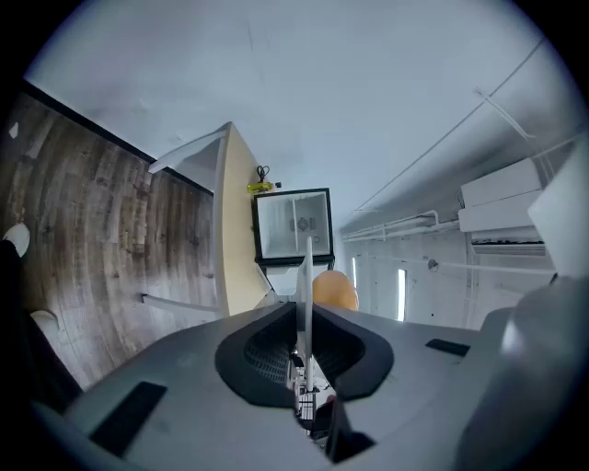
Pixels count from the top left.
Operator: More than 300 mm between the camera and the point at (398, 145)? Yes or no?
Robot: Yes
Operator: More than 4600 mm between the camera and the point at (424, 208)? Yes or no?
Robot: No
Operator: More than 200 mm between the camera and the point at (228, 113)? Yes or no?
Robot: Yes
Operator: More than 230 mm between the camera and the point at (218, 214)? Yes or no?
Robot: Yes
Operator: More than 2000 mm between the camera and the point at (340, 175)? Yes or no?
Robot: No
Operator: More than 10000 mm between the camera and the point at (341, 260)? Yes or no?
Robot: No
